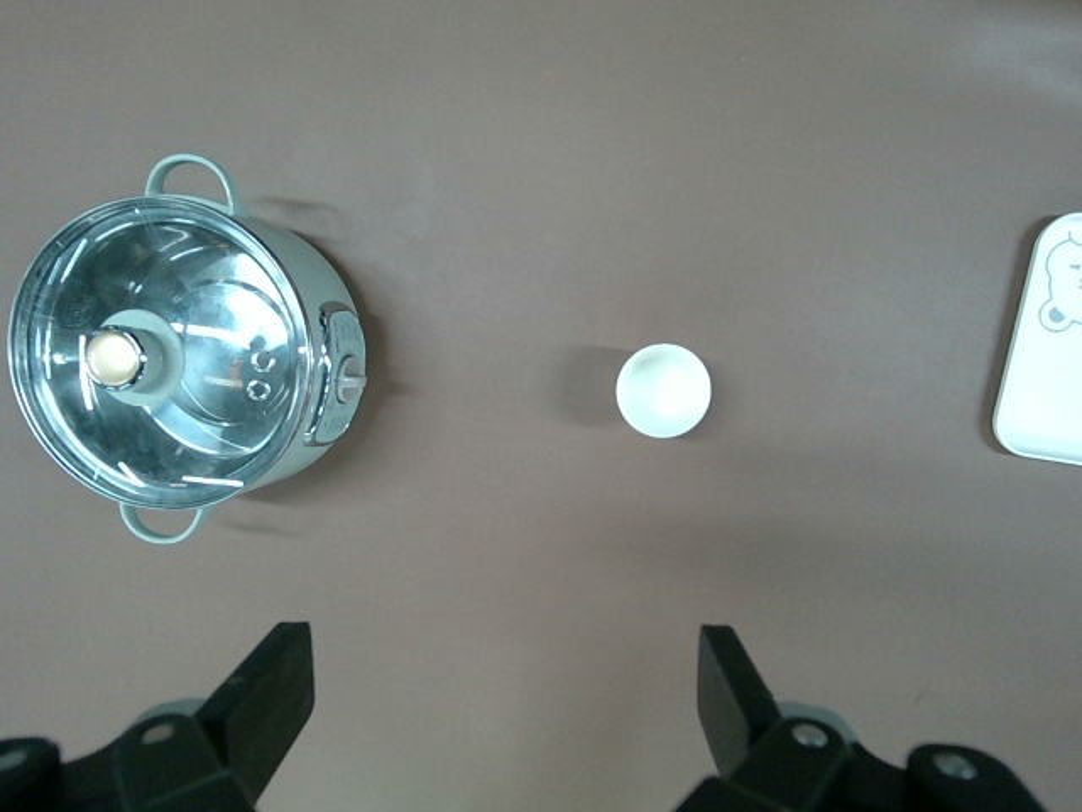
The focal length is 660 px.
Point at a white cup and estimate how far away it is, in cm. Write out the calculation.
Pixel: (663, 384)
Opposite edges: (616, 390), (710, 390)
Size in the image = 710 - 616 = 94 px
True size ≈ 7.8 cm
Distance = focal length × true size / size in the image = 660 × 7.8 / 94 = 54.8 cm
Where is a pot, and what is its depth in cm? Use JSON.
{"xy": [239, 396], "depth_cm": 59.0}
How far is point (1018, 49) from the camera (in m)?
0.574
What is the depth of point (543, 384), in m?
0.625
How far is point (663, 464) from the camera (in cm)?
62.8
